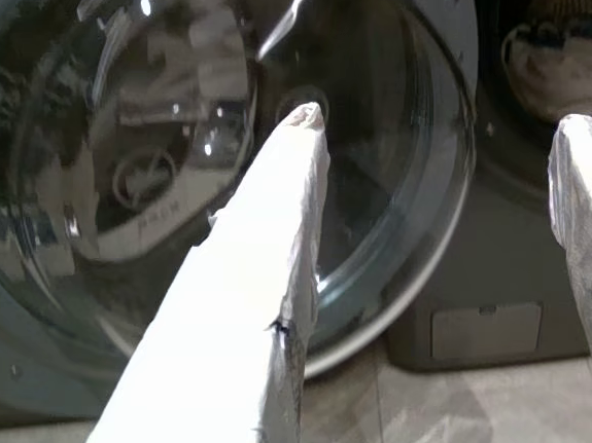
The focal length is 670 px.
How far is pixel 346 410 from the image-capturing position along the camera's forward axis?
1.029m

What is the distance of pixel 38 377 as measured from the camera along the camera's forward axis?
0.539 metres

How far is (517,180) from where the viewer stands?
32.41 inches

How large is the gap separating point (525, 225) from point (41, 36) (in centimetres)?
62.5

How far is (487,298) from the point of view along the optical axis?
3.060 ft

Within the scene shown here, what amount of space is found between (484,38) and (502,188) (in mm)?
194

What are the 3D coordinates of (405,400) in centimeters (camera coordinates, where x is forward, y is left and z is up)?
(102.7, -17.0, -27.2)

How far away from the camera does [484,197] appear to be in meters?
0.810

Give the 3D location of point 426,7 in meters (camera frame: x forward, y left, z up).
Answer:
(0.581, -0.119, 0.195)

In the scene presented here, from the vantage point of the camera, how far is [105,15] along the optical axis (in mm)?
444

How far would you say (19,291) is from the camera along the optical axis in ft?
1.652

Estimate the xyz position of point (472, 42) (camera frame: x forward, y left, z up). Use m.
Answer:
(0.638, -0.176, 0.179)

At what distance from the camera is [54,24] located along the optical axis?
0.441 metres

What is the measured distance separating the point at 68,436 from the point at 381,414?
0.472m

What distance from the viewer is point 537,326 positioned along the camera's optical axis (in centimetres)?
96.8
